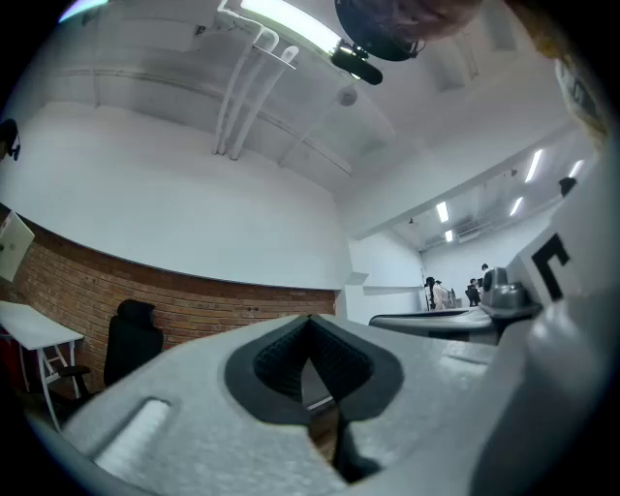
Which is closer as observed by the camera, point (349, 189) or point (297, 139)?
point (297, 139)

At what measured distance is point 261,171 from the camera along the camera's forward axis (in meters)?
1.725

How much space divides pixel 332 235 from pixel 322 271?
61.9 cm

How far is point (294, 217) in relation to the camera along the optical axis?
1822mm

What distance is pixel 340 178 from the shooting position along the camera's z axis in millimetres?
2219

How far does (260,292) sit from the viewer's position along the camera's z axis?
142.4 centimetres

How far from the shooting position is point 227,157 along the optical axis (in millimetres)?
1474

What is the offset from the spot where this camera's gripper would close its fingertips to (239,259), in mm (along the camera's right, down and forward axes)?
(-602, 37, 1169)

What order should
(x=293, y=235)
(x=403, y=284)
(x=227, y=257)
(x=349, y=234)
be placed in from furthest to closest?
1. (x=403, y=284)
2. (x=349, y=234)
3. (x=293, y=235)
4. (x=227, y=257)

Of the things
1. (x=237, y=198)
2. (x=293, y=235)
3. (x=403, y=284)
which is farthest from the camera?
(x=403, y=284)

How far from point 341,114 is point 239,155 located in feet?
4.440

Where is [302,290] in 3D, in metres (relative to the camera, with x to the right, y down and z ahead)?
(-0.024, 0.495, 1.734)

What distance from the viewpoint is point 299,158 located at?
6.221ft

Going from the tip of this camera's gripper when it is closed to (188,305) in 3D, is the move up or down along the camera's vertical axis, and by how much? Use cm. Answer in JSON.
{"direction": "down", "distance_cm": 42.0}

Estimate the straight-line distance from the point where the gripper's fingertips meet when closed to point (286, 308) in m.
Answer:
1.563

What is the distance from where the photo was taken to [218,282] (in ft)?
3.971

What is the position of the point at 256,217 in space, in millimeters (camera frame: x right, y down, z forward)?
(-518, -341, 1507)

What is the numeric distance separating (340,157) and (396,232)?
254.1 cm

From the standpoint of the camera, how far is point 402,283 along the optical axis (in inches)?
117.09

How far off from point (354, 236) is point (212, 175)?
1.927 metres

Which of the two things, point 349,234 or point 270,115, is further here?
point 349,234

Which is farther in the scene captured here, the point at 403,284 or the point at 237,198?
the point at 403,284

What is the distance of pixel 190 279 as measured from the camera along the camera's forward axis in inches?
42.07

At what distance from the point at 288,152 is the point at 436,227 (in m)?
4.112

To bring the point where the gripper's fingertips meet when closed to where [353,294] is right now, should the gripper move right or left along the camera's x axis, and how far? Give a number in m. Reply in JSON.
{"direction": "right", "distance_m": 0.671}

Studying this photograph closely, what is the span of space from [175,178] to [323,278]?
1.954 m

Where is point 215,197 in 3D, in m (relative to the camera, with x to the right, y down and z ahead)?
(-0.885, -0.520, 1.286)
